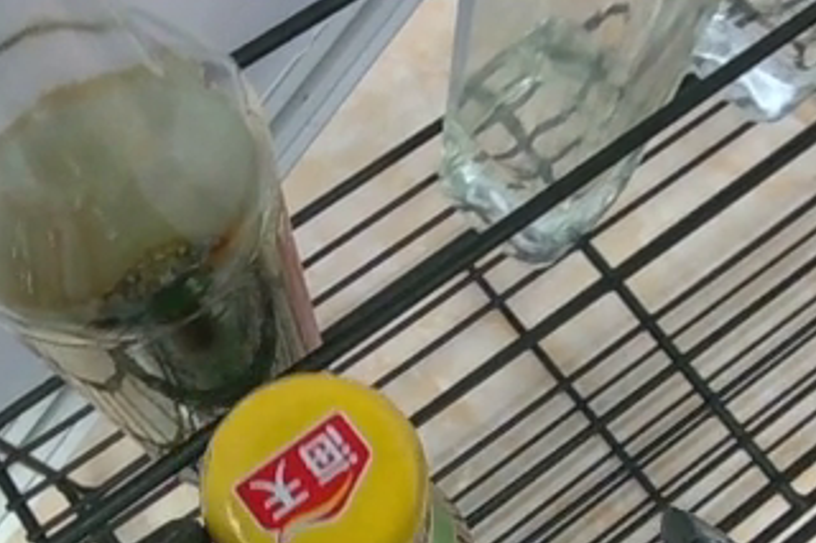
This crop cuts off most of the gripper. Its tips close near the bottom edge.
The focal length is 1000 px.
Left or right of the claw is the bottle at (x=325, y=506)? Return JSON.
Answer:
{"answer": "left"}
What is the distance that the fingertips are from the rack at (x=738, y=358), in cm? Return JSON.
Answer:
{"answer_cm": 37.8}
